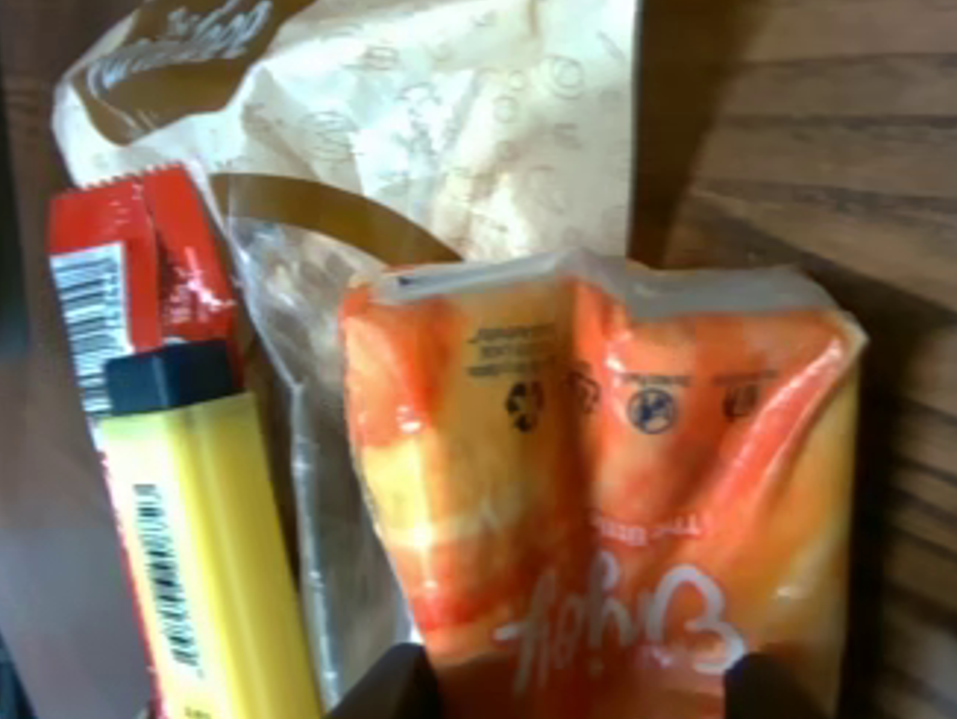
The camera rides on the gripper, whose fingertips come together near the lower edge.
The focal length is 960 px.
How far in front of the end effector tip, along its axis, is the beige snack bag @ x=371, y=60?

3.8 centimeters

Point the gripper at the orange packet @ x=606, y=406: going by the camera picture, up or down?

Up

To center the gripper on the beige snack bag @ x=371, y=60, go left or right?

Left

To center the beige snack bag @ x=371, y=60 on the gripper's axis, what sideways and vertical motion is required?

2.5 centimeters left, then 5.6 centimeters up

